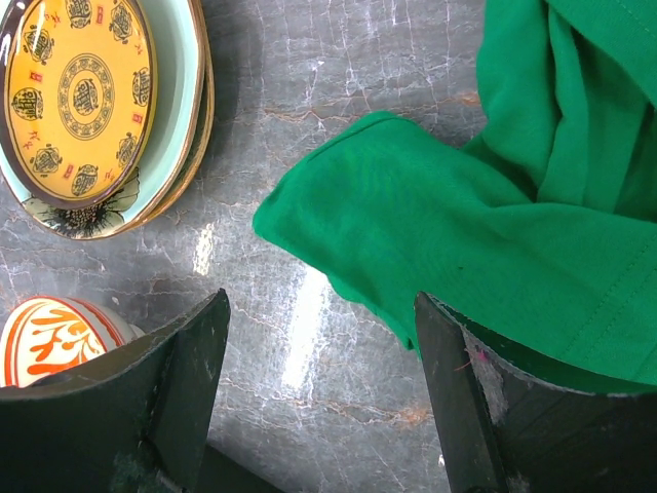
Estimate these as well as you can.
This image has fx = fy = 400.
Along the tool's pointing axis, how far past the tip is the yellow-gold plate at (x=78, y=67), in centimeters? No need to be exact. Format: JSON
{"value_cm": 18}
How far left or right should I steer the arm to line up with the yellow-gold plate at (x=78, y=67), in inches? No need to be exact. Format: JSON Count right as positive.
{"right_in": -6}
